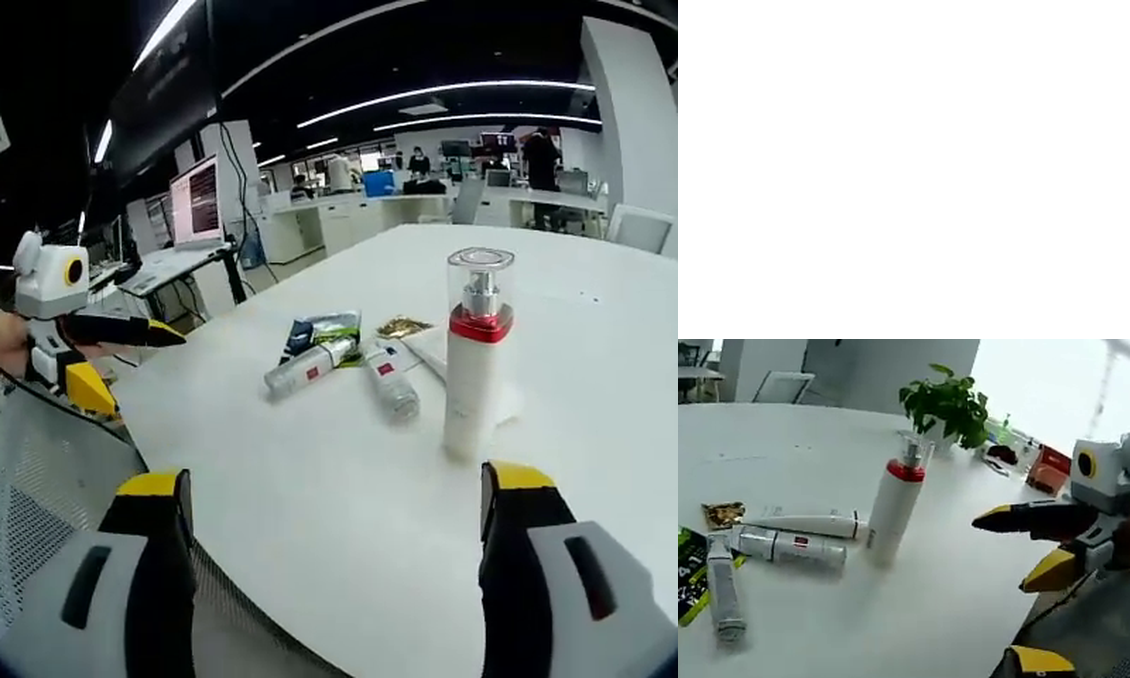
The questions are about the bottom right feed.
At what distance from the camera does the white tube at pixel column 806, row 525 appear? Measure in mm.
370 mm
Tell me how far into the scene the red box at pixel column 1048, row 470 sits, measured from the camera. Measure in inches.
48 in
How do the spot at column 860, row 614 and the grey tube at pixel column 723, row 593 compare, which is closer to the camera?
The grey tube at pixel column 723, row 593
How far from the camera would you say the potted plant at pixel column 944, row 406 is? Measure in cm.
102 cm
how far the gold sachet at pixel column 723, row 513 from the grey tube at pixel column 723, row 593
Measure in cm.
18 cm
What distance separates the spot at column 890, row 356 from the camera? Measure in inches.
113 in
